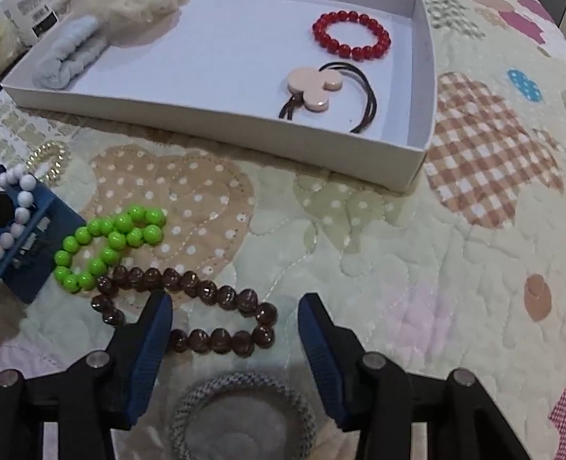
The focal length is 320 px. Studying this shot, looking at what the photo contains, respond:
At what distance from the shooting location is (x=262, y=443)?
0.110m

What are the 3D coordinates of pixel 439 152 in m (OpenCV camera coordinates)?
(0.094, -0.044, 0.167)

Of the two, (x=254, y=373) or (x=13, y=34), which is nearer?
(x=254, y=373)

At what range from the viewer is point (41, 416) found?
55mm

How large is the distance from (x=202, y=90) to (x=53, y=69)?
132 millimetres

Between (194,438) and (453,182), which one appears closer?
(194,438)

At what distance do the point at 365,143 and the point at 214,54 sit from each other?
146 mm

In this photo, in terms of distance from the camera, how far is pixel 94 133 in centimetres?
18.2

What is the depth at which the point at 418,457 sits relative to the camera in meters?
0.104

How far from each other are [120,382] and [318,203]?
11.8cm

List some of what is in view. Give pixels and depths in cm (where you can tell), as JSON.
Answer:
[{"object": "quilted counter", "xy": [477, 268], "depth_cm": 13.9}, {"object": "dark brown bead bracelet", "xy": [189, 308]}, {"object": "red bead bracelet", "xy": [351, 30]}, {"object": "pink-charm black hair tie", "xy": [324, 92]}, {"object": "lime-green bead bracelet", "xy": [108, 244]}, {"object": "pale blue towel headband", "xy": [71, 55], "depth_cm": 19.3}]

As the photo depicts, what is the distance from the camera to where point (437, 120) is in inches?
7.01

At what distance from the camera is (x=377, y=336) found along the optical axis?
0.129 meters

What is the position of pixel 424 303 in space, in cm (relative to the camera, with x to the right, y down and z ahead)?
(6.6, 3.4, 13.4)

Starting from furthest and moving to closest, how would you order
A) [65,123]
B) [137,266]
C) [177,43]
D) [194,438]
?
[177,43] → [65,123] → [137,266] → [194,438]

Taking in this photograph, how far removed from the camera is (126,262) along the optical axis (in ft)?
0.472

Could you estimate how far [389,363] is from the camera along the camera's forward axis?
82mm

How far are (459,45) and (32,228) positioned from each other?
348 millimetres
